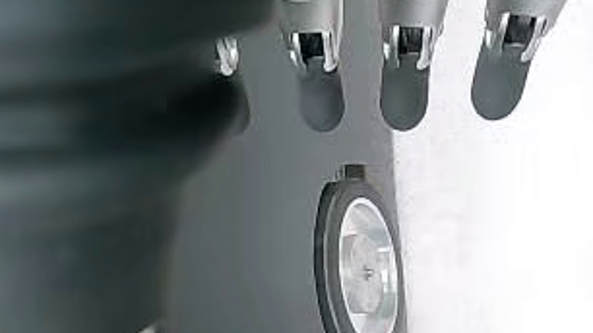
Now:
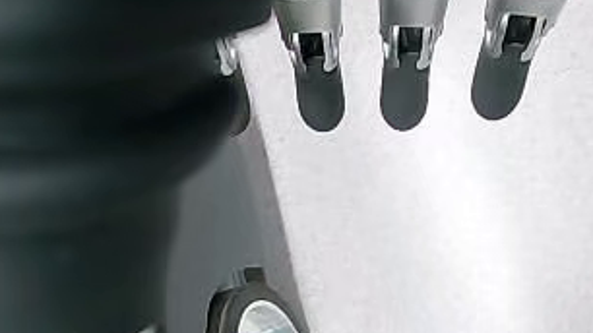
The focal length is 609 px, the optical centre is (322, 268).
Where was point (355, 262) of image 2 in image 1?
[459, 175]
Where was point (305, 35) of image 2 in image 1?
on the gripper
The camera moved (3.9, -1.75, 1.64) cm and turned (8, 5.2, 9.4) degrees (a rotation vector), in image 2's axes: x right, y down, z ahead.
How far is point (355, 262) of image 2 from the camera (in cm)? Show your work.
Match in image 1: (459, 175)
Lens distortion: small
Corrected for the turn = (459, 175) rotated by (-8, -5.2, -9.4) degrees = (391, 245)
Shift in x = 391 - 355 = 36 px
Pixels from centre = 391 - 322 = 69 px
Depth = (focal length × move right - pixels from centre × move ahead) / shift = (609 × 3.9 - 69 × 1.64) / 36 = (2375.1 - 113.16) / 36 = 2261.94 / 36 = 62.8 cm
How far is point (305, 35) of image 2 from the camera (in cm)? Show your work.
Match in image 1: it moves with the camera, so can't triangulate
Depth ≈ 15.7 cm
